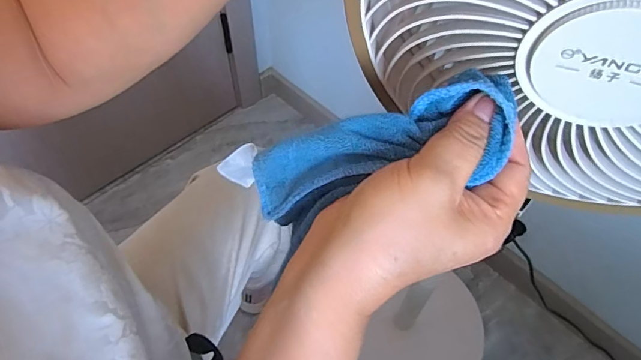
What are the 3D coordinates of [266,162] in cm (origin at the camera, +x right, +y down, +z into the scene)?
(-3.1, -1.0, 25.6)

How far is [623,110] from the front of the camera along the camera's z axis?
0.672ft

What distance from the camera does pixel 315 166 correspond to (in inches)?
9.55

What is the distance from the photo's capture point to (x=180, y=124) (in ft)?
3.938

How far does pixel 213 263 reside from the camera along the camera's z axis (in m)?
0.551

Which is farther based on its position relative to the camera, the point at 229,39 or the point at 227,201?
the point at 229,39

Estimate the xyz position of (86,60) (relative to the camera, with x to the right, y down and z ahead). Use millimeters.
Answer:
(-127, -65, 243)

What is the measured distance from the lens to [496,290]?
98.2cm

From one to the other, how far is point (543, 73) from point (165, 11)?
0.183 m

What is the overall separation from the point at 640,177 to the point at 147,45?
0.906ft

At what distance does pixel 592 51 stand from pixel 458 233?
0.307ft

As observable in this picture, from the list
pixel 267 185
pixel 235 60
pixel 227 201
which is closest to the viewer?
pixel 267 185

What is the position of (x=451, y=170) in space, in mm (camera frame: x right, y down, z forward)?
(56, -4, 192)

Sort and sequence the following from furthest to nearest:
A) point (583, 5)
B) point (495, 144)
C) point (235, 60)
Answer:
point (235, 60)
point (495, 144)
point (583, 5)

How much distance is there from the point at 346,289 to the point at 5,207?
16.4cm

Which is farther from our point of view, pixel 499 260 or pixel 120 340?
pixel 499 260

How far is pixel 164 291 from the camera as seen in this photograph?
0.528m

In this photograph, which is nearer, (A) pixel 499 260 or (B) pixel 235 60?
(A) pixel 499 260

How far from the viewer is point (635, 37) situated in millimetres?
175

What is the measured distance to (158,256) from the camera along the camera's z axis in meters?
0.525

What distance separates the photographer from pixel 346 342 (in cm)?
20.2

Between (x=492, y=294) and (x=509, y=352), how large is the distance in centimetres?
12.2

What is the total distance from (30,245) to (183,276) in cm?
33.0
